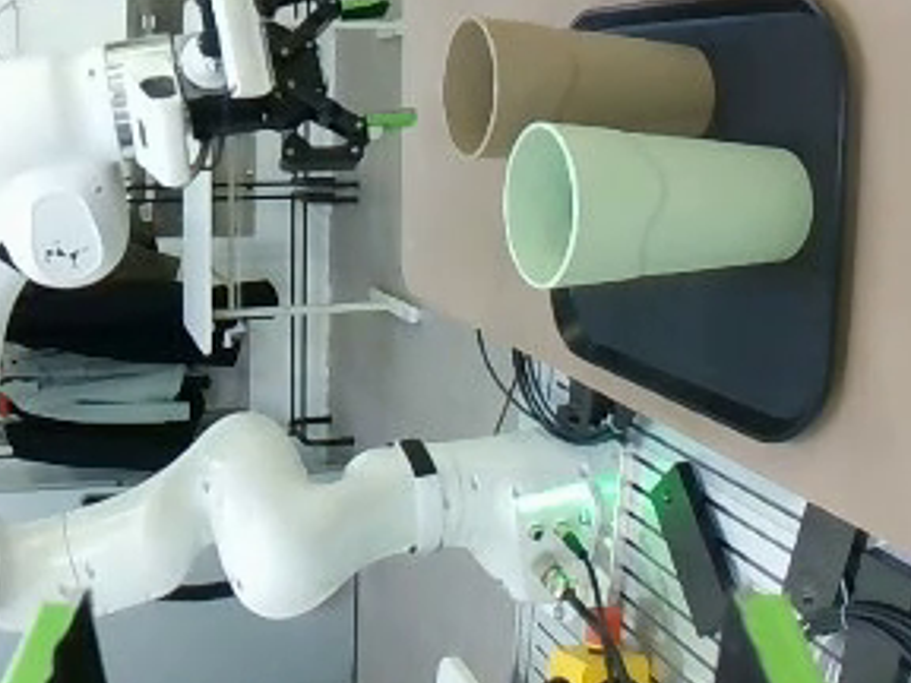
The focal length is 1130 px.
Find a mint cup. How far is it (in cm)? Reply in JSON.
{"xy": [605, 203], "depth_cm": 55.0}
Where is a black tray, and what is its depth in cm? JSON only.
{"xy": [732, 343], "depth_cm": 68.3}
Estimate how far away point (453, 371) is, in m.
3.344
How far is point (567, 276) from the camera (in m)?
0.565
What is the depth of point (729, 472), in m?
0.930
